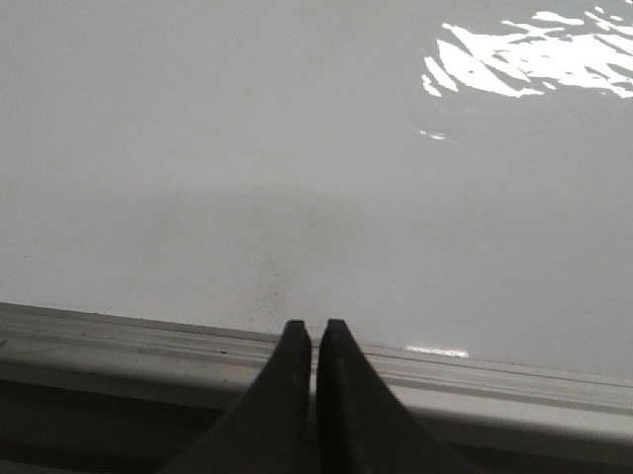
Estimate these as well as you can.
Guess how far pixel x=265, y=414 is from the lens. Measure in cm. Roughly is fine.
7cm
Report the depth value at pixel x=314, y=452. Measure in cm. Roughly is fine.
13cm
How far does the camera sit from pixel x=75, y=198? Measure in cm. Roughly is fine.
19cm
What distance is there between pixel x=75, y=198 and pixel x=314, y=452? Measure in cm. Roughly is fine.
13cm
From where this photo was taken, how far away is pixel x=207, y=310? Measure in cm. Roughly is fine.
17cm
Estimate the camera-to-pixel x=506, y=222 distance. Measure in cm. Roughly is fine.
18cm
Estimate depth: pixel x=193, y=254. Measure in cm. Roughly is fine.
18cm
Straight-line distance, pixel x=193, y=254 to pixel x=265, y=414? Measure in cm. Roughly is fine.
11cm
